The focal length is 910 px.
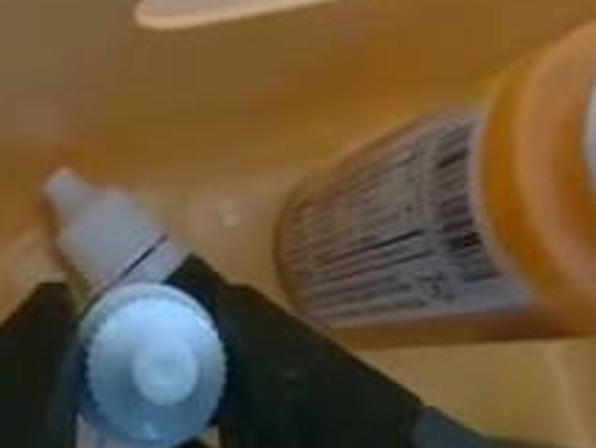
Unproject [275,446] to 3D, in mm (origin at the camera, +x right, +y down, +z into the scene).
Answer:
(-2, 20, 86)

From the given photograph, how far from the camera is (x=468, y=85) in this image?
165mm

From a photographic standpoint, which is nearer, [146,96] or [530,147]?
[530,147]

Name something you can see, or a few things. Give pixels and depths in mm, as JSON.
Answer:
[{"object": "tiny white-capped food coloring bottle", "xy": [152, 371], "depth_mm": 92}, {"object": "larger orange bottle", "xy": [482, 194], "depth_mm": 108}]

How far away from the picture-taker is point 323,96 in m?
0.16

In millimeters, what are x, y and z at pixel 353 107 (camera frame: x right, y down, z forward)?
(9, -20, 164)

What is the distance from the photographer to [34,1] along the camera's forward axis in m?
0.09

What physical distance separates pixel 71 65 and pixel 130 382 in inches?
1.65

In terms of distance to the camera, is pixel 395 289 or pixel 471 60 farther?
pixel 471 60

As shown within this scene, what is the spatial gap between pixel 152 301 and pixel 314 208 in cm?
6.3

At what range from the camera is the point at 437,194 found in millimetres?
116

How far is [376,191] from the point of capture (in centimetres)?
13.3

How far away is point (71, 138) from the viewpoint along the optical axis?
0.444 ft

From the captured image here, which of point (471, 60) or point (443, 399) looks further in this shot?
point (443, 399)

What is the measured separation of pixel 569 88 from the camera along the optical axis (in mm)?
101

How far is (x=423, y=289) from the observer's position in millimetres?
126

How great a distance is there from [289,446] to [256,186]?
9.1 cm

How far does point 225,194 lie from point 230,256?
1.1 cm
